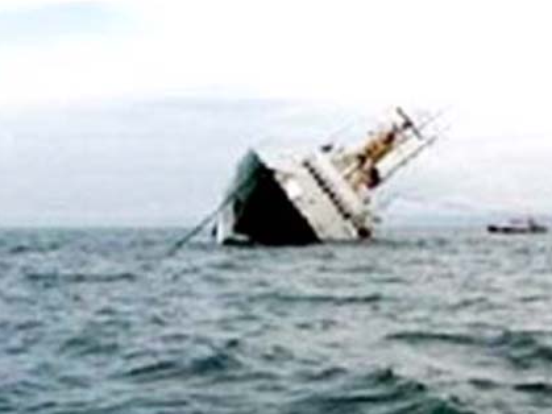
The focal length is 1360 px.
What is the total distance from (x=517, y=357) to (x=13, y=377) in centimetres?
655

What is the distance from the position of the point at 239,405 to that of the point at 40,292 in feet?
63.5

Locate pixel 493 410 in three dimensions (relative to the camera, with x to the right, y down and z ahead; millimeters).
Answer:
(2218, 2077, 13871)

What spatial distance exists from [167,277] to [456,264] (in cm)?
1274

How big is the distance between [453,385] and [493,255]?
4293 centimetres

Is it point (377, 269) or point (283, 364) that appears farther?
point (377, 269)

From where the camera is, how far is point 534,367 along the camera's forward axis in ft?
56.3

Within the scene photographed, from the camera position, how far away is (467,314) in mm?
24923

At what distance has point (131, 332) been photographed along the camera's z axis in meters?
22.0

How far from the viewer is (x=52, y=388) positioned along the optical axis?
1606 cm

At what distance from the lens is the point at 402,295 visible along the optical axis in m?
29.9

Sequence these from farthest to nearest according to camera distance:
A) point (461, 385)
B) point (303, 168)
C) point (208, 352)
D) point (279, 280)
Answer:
1. point (303, 168)
2. point (279, 280)
3. point (208, 352)
4. point (461, 385)

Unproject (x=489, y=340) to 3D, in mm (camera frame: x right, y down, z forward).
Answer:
(3160, 1980, 20133)

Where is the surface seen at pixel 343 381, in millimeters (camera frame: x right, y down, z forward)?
(787, 2044, 15959)

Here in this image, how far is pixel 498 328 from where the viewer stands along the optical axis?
21718 millimetres

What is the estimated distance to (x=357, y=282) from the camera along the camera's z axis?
3436 centimetres

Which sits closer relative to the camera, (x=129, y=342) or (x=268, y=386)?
(x=268, y=386)

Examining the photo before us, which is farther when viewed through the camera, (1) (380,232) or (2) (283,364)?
(1) (380,232)

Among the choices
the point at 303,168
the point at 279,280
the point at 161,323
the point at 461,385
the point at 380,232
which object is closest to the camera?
the point at 461,385

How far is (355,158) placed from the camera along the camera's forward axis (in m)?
61.8

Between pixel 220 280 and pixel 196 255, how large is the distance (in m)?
17.7

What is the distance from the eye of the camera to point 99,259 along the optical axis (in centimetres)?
5774

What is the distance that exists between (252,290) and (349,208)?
2586cm
